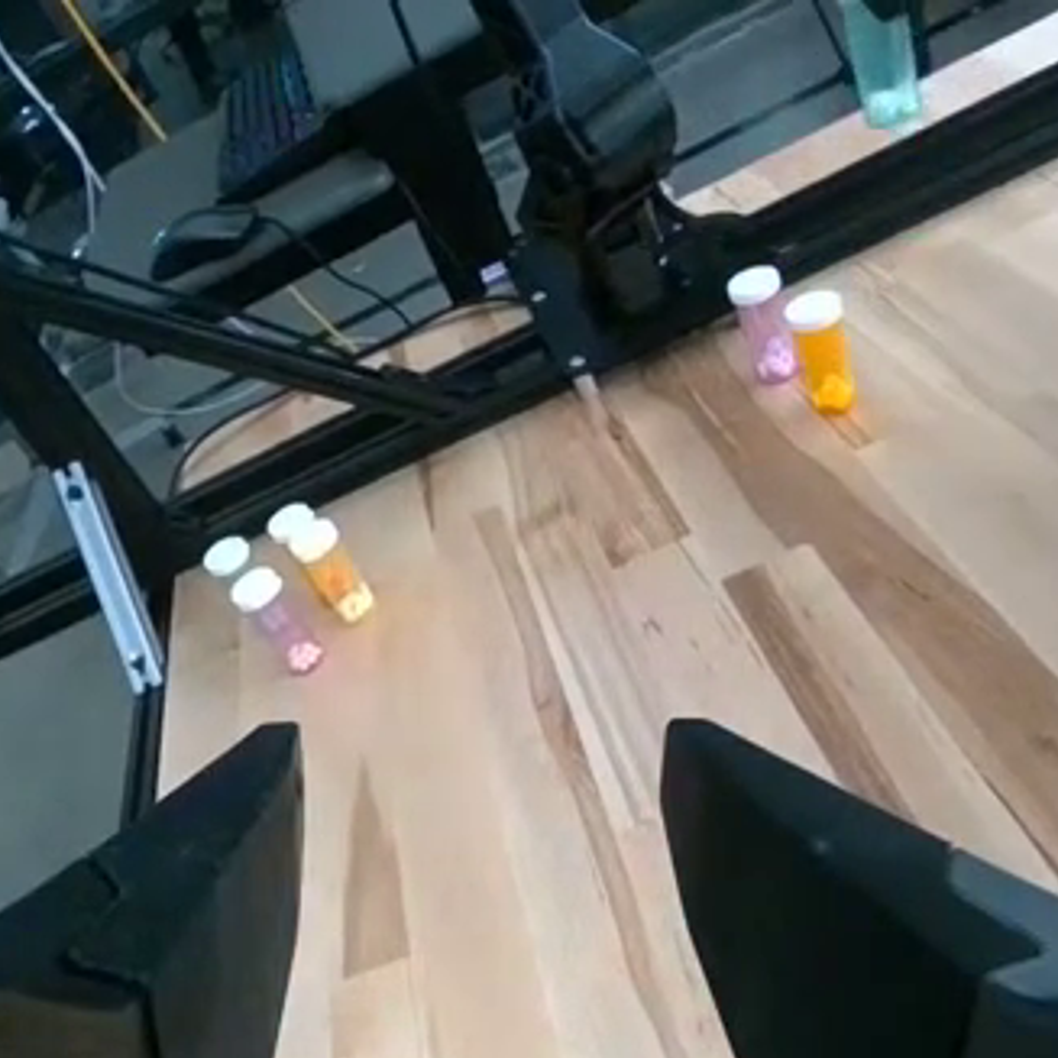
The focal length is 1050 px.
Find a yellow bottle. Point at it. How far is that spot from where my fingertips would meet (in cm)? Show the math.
Where the fingertips would meet: pixel (503, 761), depth ~ 10.9 cm
Yellow bottle: pixel (813, 312), depth ~ 52.0 cm
Ahead = object depth - fingertip depth = 52.0 - 10.9 = 41.1 cm
Right of the fingertips ~ 19.4 cm
Down from the fingertips ~ -15.3 cm
Straight-line distance = sqrt(ahead**2 + right**2 + down**2) = sqrt(41.1**2 + 19.4**2 + (-15.3)**2) = 48.0 cm
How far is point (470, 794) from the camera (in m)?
0.475
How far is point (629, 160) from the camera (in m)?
0.594
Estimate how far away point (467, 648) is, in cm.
54.7
